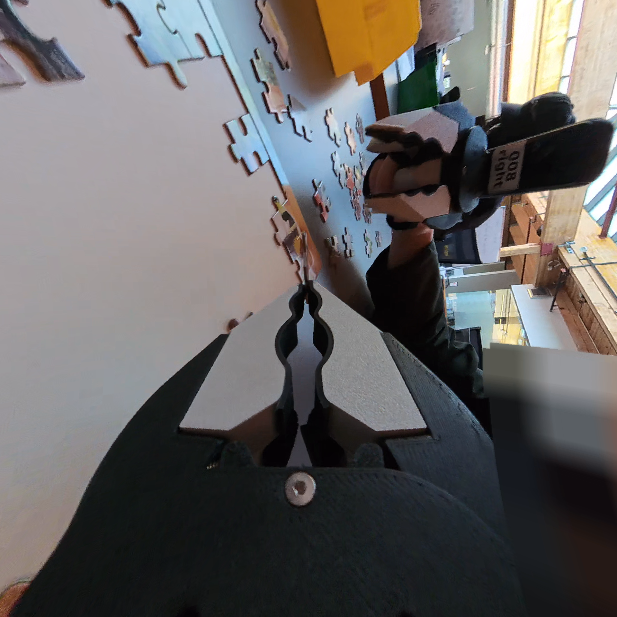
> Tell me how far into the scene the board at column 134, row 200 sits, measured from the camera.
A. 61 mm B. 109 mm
B
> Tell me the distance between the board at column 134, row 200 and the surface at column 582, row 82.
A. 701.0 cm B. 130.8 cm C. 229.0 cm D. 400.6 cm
A
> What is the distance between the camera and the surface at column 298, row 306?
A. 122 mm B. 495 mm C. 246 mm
A
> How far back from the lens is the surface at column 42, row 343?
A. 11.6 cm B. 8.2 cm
B
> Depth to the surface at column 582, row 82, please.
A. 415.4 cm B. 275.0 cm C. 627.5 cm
A
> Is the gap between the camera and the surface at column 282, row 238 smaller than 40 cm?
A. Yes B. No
A
